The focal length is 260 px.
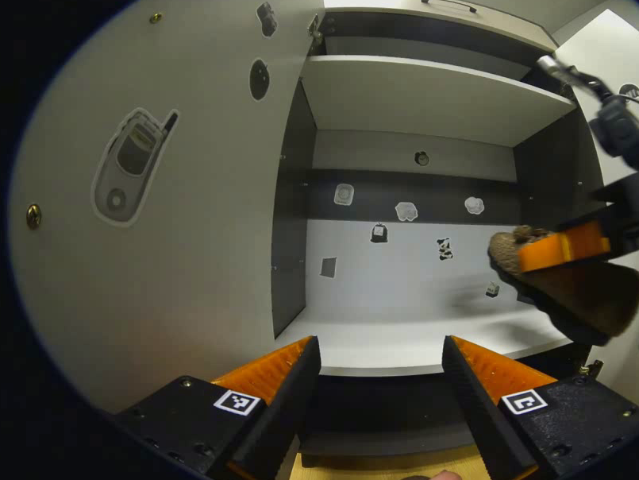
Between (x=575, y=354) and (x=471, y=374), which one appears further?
(x=575, y=354)

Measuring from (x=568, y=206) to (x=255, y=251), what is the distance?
485 mm

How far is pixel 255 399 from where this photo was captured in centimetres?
7.8

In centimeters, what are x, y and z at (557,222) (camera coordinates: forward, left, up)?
(31.0, -42.7, 3.3)

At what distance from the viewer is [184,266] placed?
0.120 metres

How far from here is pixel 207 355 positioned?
0.129 meters

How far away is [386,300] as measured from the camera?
19.64 inches

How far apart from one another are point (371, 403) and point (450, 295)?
0.306m

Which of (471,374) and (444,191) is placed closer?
(471,374)

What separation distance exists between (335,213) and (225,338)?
40.4 centimetres

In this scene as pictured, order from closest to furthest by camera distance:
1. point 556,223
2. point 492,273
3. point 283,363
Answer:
point 283,363
point 556,223
point 492,273

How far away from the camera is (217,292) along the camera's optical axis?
6.00 inches

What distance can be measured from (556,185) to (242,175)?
19.95 inches

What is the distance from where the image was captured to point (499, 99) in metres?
0.284

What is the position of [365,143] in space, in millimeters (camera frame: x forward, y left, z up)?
(509, -92, 238)

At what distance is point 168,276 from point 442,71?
0.415 meters

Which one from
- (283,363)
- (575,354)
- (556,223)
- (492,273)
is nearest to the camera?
(283,363)

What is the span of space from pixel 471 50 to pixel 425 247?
0.501 metres

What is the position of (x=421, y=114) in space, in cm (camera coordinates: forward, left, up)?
(40.0, -18.2, 27.6)

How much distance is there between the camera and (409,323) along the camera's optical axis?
39.6 centimetres

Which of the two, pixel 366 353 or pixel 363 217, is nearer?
pixel 366 353

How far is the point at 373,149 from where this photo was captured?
506mm

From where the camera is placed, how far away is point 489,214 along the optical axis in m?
0.455
